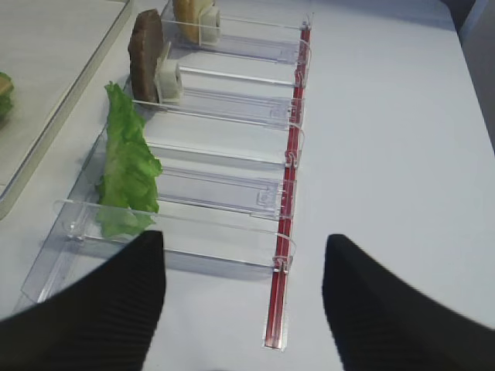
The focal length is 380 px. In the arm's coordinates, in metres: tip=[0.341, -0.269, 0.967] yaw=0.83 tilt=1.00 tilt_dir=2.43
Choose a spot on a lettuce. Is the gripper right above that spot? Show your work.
Lettuce: at (128, 165)
Where the gripper would land: (254, 353)
Offset right in the picture ≈ -0.088 m
Offset up in the picture ≈ 0.108 m
Picture right, in the arm's axes = (cos(yaw), sin(yaw)) = (cos(0.83), sin(0.83)) = (0.675, 0.738)
Picture up, in the arm's axes = (-sin(yaw), cos(yaw)) = (-0.738, 0.675)
Move = offset right · picture right + offset up · picture up = -0.088 · (0.675, 0.738) + 0.108 · (-0.738, 0.675) = (-0.139, 0.008) m
Target = tip + move = (0.341, -0.269) + (-0.139, 0.008) = (0.202, -0.261) m
Distance to move = √((-0.139)² + 0.008²) = 0.139 m
Lined up (within 0.02 m)? 0.139 ≥ 0.02, so no
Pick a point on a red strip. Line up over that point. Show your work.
Red strip: at (283, 255)
Where the gripper would land: (254, 353)
Offset right in the picture ≈ 0.024 m
Offset up in the picture ≈ 0.073 m
Picture right, in the arm's axes = (cos(yaw), sin(yaw)) = (cos(0.83), sin(0.83)) = (0.675, 0.738)
Picture up, in the arm's axes = (-sin(yaw), cos(yaw)) = (-0.738, 0.675)
Move = offset right · picture right + offset up · picture up = 0.024 · (0.675, 0.738) + 0.073 · (-0.738, 0.675) = (-0.038, 0.067) m
Target = tip + move = (0.341, -0.269) + (-0.038, 0.067) = (0.303, -0.202) m
Distance to move = √((-0.038)² + 0.067²) = 0.077 m
Lined up before the move (within 0.02 m)? 0.077 ≥ 0.02, so no
